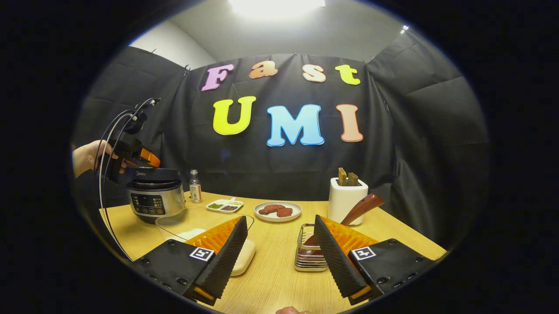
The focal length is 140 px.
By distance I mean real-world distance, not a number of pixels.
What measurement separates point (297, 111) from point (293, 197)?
616 mm

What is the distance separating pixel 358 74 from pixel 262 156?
1.126 m

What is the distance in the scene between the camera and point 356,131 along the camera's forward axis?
80.8 cm

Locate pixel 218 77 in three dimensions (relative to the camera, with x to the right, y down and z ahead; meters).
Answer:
(-0.528, -0.794, 0.887)

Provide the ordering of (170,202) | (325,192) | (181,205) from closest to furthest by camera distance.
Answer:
1. (170,202)
2. (181,205)
3. (325,192)

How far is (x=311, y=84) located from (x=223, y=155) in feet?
2.770

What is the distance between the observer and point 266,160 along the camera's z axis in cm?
84.1

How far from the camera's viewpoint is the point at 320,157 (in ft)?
2.691

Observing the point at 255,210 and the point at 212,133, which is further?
the point at 212,133

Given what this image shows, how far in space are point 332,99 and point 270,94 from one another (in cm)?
43.1

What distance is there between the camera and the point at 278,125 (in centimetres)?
84.3

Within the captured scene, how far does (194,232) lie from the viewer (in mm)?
327

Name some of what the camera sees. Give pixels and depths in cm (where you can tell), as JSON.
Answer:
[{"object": "worktop", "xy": [275, 244], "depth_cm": 32.4}, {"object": "rice cooker", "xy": [154, 196]}, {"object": "chopstick holder", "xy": [311, 255], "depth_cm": 19.6}, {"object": "wooden spoon", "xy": [360, 208], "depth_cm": 19.1}]

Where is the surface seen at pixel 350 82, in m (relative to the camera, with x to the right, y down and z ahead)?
(0.557, -0.712, 0.839)

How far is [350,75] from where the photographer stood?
0.844 m

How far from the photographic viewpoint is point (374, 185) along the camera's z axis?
77.9 centimetres

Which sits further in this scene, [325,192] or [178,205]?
[325,192]

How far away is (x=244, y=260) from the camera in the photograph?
0.698 ft
